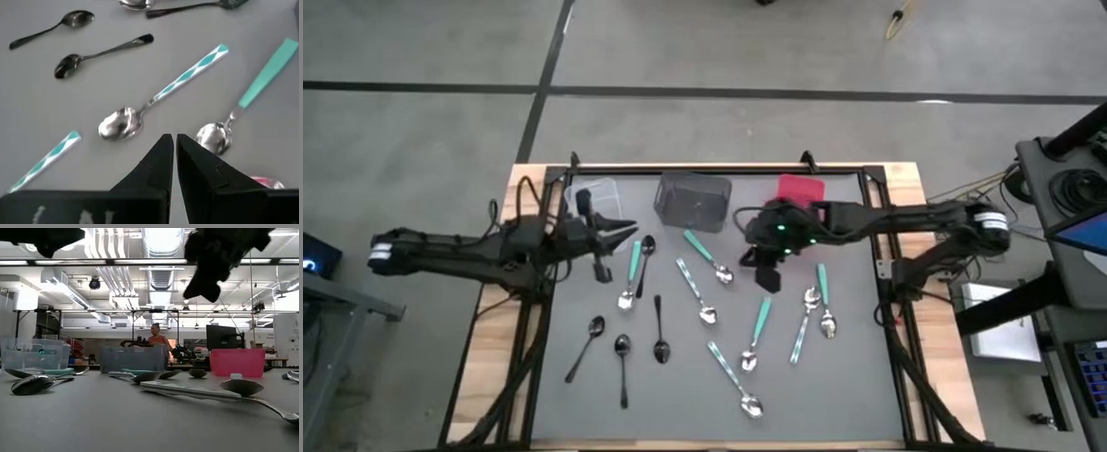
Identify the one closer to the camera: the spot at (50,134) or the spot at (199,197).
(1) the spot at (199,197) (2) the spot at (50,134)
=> 1
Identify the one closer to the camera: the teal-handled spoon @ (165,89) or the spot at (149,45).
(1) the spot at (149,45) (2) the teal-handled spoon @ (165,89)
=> 2
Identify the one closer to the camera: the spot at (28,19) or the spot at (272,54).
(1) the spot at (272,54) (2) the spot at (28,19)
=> 1
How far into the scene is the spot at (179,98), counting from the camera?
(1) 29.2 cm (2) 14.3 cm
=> 1
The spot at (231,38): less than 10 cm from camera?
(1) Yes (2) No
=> 2
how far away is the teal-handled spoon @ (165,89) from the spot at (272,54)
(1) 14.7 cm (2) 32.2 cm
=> 1
